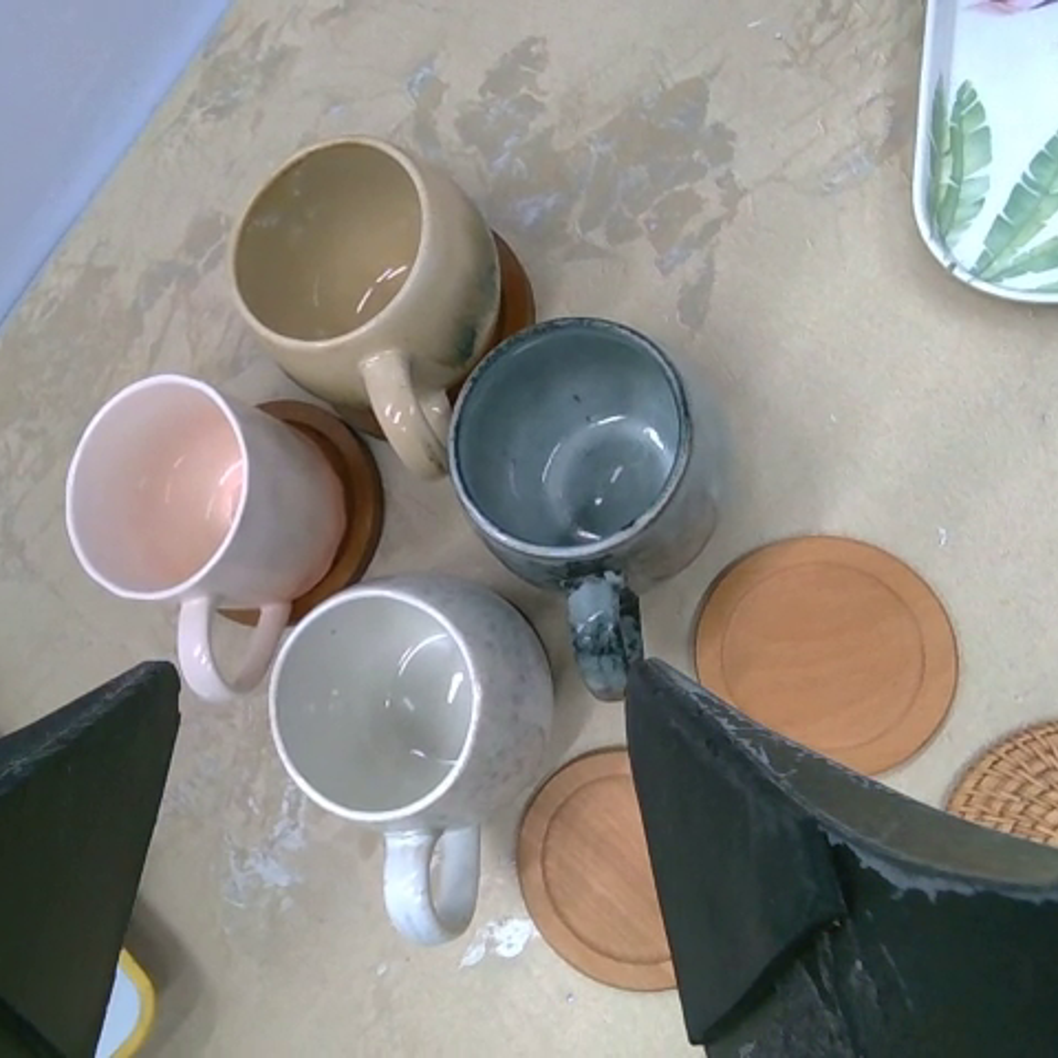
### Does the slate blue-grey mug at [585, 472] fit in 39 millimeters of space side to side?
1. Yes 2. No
2

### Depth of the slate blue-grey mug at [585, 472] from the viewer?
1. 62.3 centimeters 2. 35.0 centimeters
2

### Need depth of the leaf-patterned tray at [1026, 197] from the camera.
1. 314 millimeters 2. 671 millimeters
1

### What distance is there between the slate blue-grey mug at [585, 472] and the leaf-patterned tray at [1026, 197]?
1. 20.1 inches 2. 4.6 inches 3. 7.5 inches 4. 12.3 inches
3

